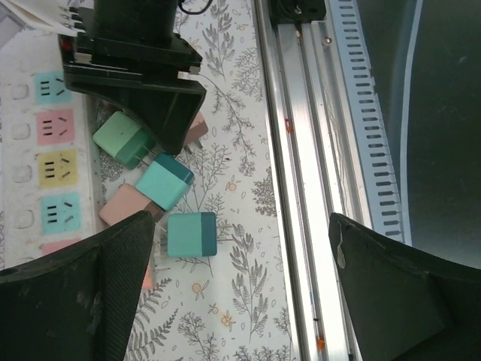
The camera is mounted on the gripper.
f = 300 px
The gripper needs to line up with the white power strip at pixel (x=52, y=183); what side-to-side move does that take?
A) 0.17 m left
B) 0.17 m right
A)
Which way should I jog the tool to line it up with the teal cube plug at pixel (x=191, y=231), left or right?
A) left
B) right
A)
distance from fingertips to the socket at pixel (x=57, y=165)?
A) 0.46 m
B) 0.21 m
B)
